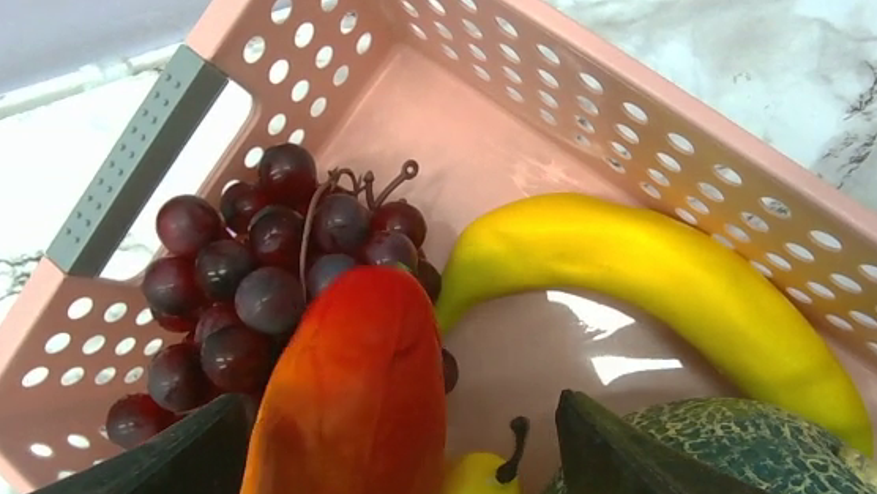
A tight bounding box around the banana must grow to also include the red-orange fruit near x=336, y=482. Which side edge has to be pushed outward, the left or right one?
left
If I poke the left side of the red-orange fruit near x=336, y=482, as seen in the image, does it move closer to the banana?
yes
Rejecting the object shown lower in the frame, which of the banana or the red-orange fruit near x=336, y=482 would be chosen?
the banana
